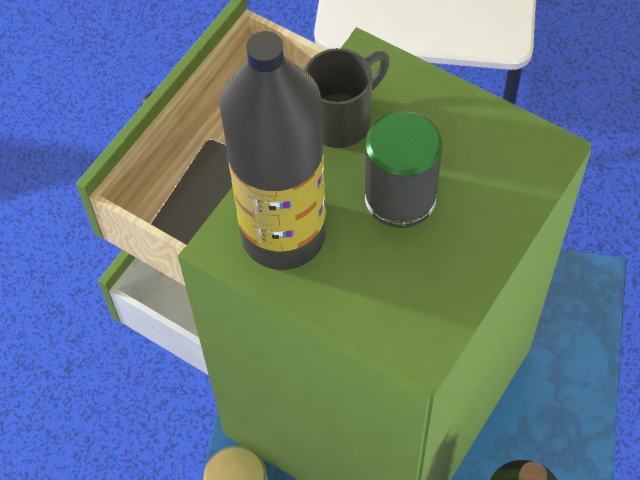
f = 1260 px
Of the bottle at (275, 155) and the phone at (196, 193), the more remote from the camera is the phone.
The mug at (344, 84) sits 1.35 m from the camera.
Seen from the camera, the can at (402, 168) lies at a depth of 1.20 m.
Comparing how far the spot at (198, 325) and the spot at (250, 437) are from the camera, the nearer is the spot at (198, 325).
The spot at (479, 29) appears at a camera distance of 2.52 m.
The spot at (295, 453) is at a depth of 1.61 m.
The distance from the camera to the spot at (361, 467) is 1.49 m.
